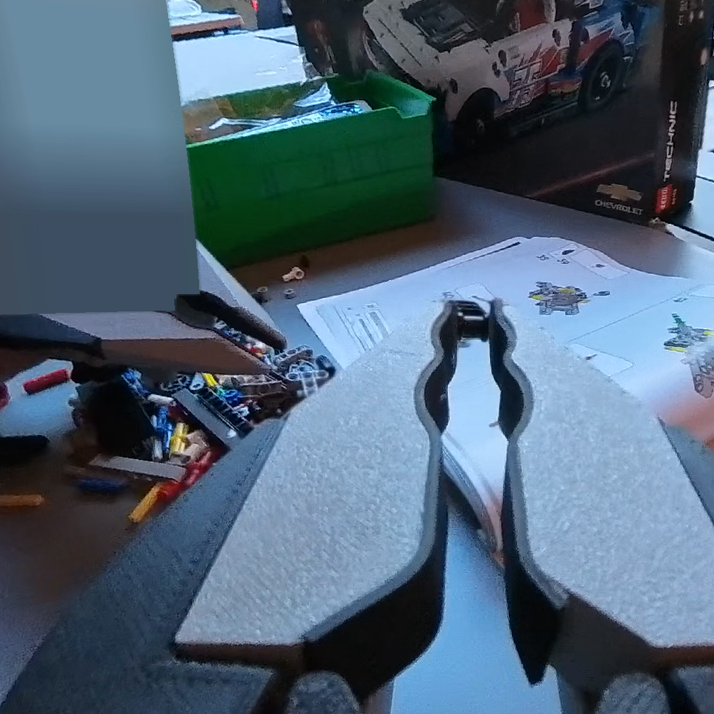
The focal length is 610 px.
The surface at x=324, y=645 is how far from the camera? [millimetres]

66 mm, roughly.

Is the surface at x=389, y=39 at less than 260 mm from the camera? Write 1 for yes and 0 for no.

0

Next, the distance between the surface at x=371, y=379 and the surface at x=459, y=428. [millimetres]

Close to 165 mm.

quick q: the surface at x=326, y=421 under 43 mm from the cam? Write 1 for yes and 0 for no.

0

